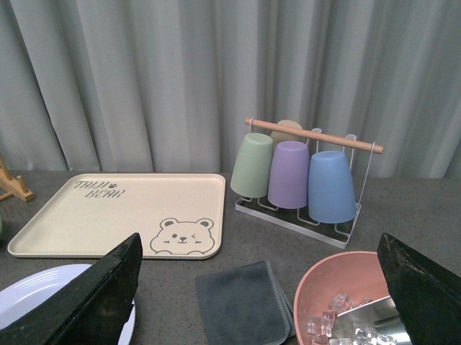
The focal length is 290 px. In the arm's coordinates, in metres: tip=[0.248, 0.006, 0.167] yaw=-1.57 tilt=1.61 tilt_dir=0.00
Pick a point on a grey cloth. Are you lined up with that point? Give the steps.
Grey cloth: pixel (242, 305)
Where the gripper would land, going straight down: below the picture
Offset right in the picture: about -0.001 m
Offset up in the picture: about 0.191 m
Picture right, in the arm's axes = (cos(yaw), sin(yaw)) = (cos(-1.57), sin(-1.57)) = (0.001, -1.000)
Picture up, in the arm's axes = (-sin(yaw), cos(yaw)) = (1.000, 0.001)
Move = offset right * picture right + offset up * picture up = -0.001 * (0.001, -1.000) + 0.191 * (1.000, 0.001) = (0.191, 0.001) m
New position = tip + move = (0.248, 0.006) + (0.191, 0.001) = (0.439, 0.007) m
Distance to move = sqrt(0.191^2 + 0.001^2) = 0.191 m
Lined up (within 0.02 m)? 0.191 >= 0.02, so no
